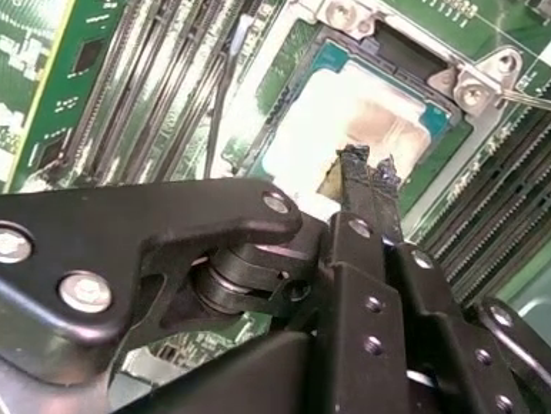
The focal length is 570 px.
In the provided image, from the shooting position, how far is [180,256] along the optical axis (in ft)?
0.32

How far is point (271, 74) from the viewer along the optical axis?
0.17 m

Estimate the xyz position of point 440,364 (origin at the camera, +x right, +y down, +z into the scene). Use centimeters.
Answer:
(2.8, 2.6, 9.2)

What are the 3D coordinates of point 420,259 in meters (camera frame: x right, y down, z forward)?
(0.033, 0.012, 0.126)

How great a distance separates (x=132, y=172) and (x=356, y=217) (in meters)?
0.10

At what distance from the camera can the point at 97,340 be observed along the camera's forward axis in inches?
2.63

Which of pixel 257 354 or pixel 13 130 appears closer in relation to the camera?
pixel 257 354

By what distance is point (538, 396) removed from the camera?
0.10m

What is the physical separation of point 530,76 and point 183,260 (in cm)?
12.7

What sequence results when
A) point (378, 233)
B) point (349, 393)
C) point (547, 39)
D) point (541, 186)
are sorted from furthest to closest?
point (541, 186)
point (547, 39)
point (378, 233)
point (349, 393)

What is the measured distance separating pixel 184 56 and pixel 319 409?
13.1 cm

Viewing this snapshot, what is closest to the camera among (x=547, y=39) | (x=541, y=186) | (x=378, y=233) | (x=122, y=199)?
(x=122, y=199)

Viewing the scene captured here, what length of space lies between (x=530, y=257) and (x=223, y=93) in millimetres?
122

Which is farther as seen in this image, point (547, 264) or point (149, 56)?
point (547, 264)

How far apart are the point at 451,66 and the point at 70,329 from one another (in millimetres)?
139

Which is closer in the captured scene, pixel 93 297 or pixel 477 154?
pixel 93 297

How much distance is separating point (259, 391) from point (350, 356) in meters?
0.01

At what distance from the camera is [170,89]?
0.18 m

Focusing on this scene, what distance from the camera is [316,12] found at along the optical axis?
0.17 metres

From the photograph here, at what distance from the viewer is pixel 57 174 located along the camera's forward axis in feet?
0.62

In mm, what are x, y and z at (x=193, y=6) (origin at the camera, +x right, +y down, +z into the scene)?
(-23, -57, 165)

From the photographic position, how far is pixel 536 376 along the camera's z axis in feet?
0.34

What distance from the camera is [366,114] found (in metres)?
0.17
